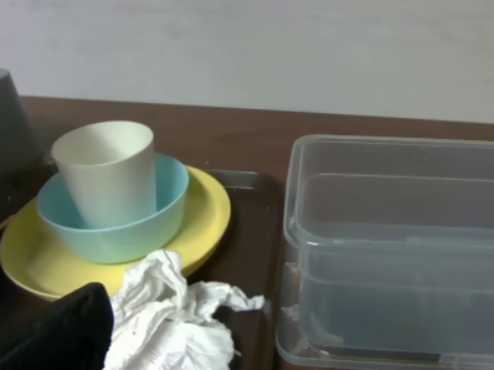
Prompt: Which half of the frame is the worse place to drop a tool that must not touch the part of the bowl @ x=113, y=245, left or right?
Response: left

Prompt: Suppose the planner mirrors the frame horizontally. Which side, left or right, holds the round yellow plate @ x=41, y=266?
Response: right

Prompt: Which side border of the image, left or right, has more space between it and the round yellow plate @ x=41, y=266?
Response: right

